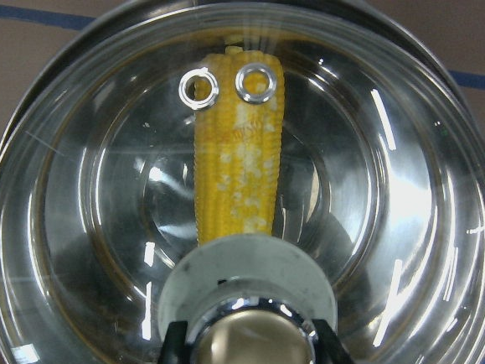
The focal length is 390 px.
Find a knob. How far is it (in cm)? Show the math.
Pixel: (250, 360)
Endpoints: (193, 354), (314, 354)
Size in the image = 314 - 193 = 121 px
Real size: about 3.8 cm
Depth = focal length * real size / size in the image = 390 * 3.8 / 121 = 12.2 cm
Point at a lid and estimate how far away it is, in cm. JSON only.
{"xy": [384, 168], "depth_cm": 23.8}
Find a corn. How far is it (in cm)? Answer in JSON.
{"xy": [237, 168], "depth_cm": 21.7}
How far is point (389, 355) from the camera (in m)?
0.214
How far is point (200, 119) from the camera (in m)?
0.220
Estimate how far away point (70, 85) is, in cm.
16.5
